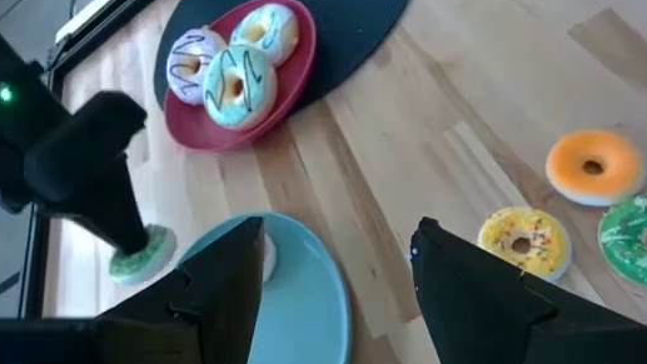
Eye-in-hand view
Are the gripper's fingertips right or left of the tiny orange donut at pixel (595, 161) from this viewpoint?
left
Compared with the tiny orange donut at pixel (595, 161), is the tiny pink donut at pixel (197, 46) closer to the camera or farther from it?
farther
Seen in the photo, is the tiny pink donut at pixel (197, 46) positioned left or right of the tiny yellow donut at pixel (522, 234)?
left
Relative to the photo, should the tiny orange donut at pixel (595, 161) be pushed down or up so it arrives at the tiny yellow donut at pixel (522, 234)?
down
